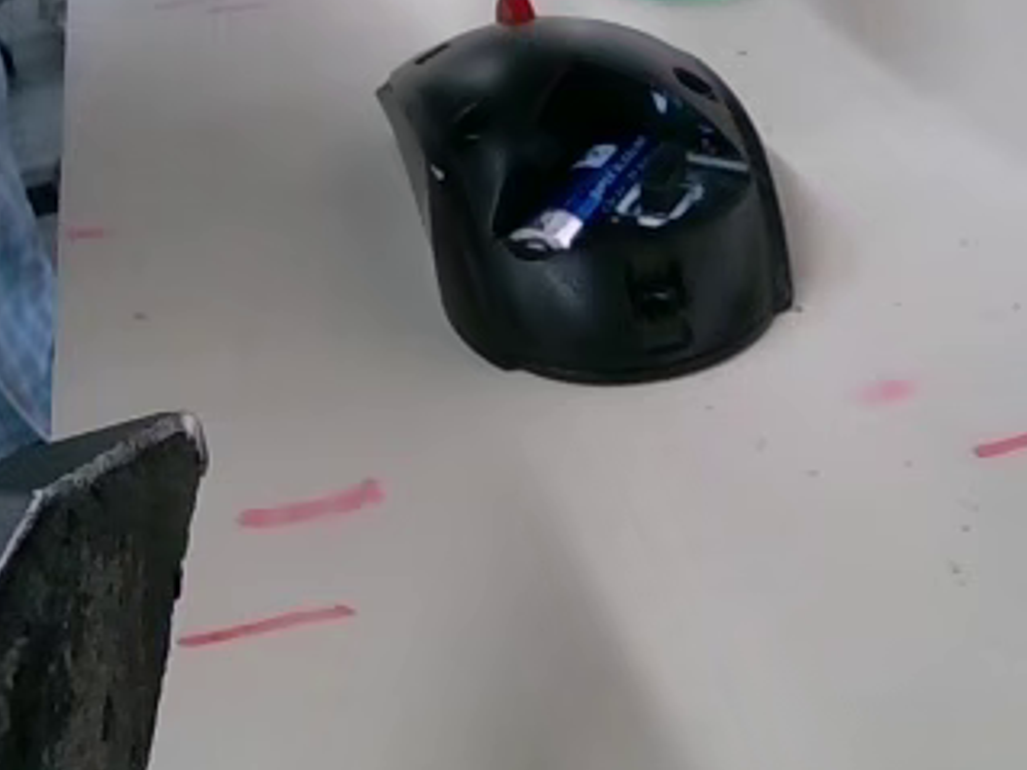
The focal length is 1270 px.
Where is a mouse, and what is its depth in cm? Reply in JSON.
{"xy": [590, 172], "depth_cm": 21.0}
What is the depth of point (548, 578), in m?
0.174
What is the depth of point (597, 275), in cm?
20.1
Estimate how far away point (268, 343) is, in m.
0.223
